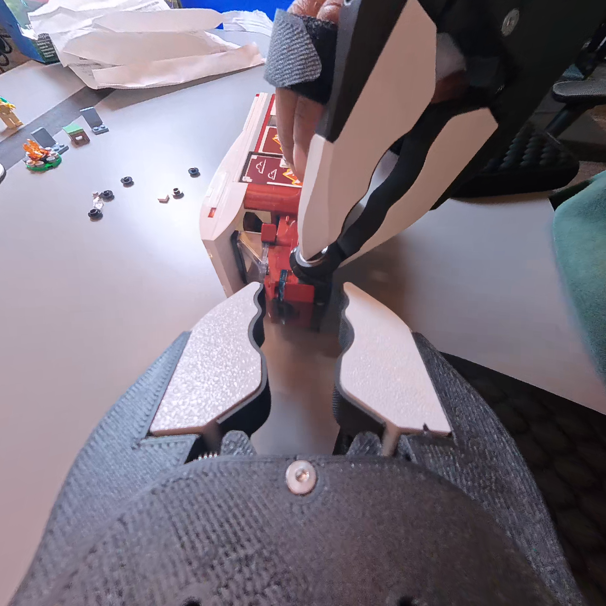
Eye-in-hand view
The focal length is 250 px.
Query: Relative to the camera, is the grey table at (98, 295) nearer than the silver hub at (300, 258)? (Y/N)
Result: N.
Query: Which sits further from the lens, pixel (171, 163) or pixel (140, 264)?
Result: Pixel (171, 163).
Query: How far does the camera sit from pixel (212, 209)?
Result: 14.8 centimeters.
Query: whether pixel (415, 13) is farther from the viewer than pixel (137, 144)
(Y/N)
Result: N.
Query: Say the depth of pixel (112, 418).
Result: 6.4 centimeters.
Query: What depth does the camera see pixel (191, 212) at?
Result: 24.2 centimeters.
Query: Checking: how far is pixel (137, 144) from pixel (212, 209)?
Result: 24.7 centimeters.
